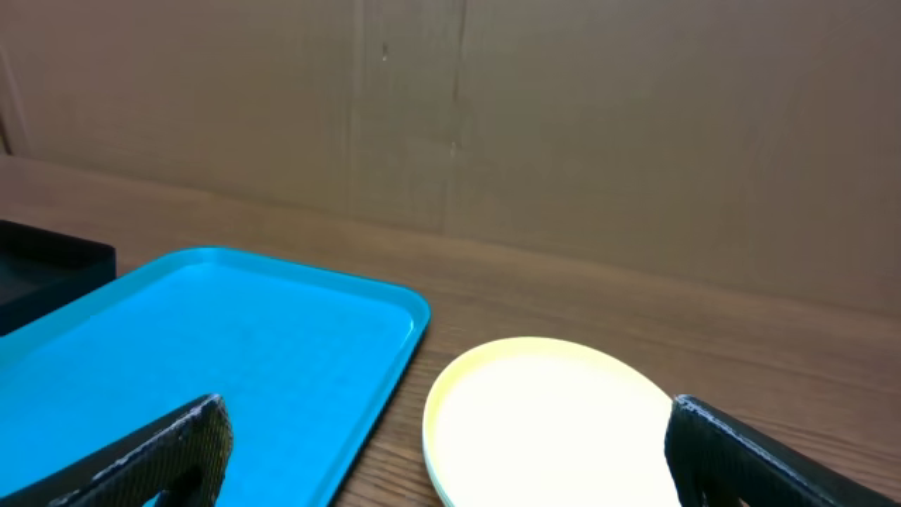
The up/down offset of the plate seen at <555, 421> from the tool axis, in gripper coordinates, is 7 inches down.
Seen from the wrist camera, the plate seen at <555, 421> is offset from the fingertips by 3 inches to the right.
